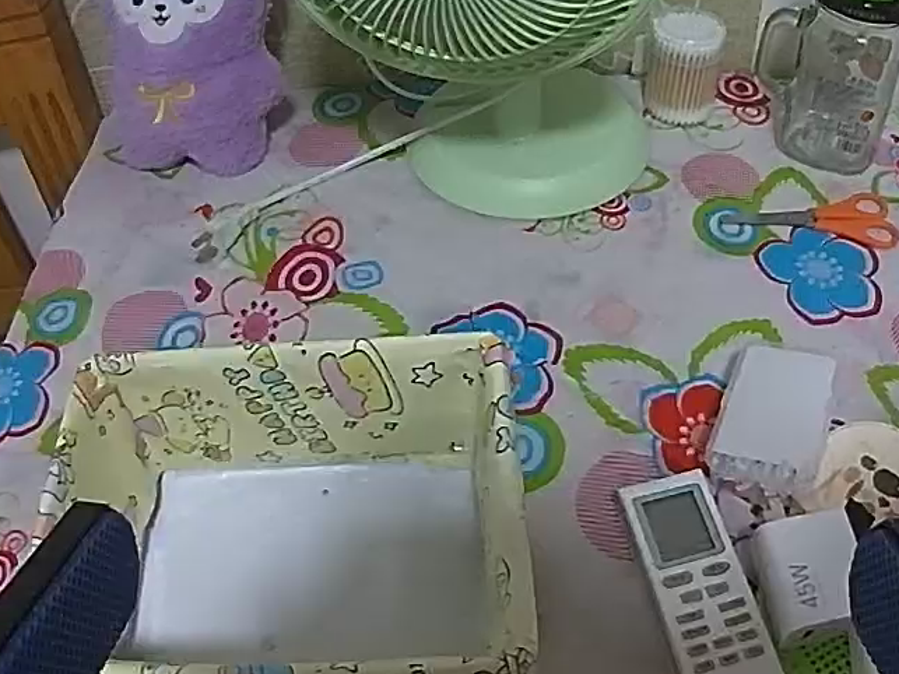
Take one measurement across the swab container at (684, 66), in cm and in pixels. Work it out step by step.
Real size ≈ 8.9 cm
Edge pixels: (680, 124), (688, 8)
Apparent size = √((688 − 680)² + (124 − 8)²) = 116 px
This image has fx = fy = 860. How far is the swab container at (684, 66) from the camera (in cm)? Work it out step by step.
Distance from the camera = focal length × real size ÷ apparent size = 860 × 8.9 ÷ 116 = 66.0 cm
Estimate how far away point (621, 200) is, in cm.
58.1
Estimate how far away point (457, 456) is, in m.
0.42
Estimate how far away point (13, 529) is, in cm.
40.8
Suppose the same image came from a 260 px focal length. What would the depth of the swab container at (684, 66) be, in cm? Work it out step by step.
Distance from the camera = focal length × real size ÷ apparent size = 260 × 8.9 ÷ 116 = 19.9 cm
